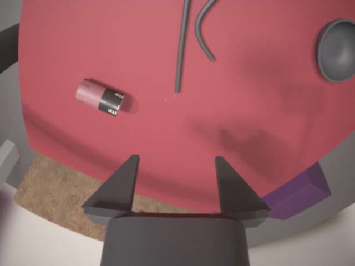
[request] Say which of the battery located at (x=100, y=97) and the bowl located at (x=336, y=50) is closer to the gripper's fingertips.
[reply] battery
